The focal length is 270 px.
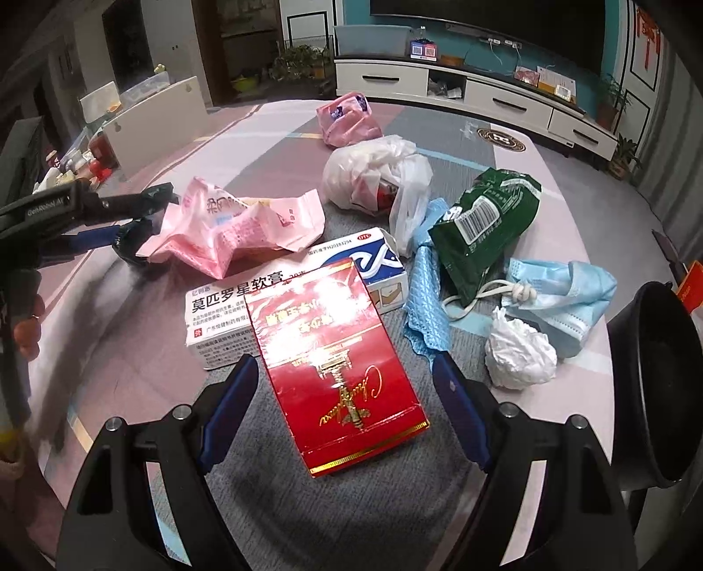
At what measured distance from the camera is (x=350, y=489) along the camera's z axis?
4.10 inches

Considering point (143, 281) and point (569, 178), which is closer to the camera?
point (143, 281)

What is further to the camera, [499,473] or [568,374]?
[568,374]

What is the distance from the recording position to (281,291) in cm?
12.7

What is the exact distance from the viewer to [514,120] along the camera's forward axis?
49.16 inches

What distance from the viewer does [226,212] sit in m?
0.152

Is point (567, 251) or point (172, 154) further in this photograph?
point (172, 154)

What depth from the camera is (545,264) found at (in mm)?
145

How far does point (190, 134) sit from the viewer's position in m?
0.368

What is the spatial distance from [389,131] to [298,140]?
0.407ft

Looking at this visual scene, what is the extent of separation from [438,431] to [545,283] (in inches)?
4.09

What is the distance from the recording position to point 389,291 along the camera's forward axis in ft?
0.512

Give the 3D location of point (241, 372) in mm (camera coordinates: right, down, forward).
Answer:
(-41, 33, 95)

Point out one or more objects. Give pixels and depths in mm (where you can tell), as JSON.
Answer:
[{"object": "white plastic bag", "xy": [373, 176], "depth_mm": 174}, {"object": "blue mask", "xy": [567, 298], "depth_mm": 111}, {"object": "black bin", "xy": [659, 387]}, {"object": "red box", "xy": [338, 364], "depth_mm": 111}, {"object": "blue cloth", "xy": [429, 298], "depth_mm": 145}, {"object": "white medicine box", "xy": [229, 316], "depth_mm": 139}]

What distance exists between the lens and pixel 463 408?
7.9 cm

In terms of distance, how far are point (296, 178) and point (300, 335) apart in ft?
0.642

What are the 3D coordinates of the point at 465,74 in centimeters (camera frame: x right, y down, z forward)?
(70.9, -127.6, 114.8)

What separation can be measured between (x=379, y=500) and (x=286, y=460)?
5.0cm
